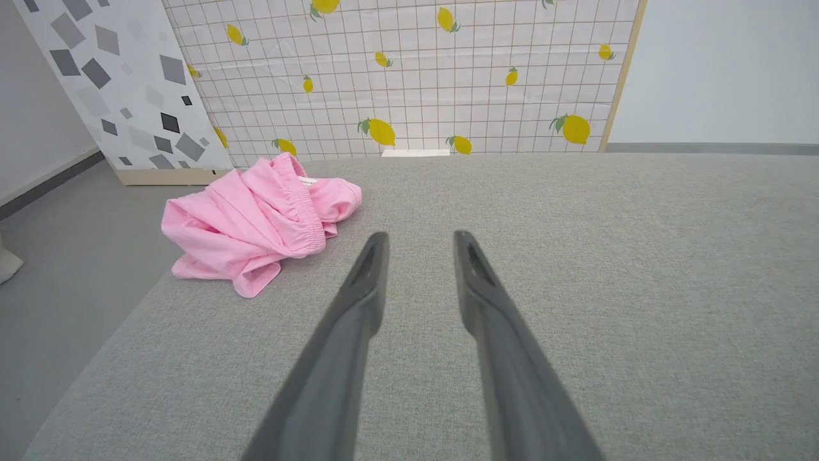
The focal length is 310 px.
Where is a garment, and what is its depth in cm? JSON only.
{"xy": [256, 221], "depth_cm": 29.8}
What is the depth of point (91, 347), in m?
0.70
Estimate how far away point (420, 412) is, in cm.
20.5
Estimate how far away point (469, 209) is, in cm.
36.0
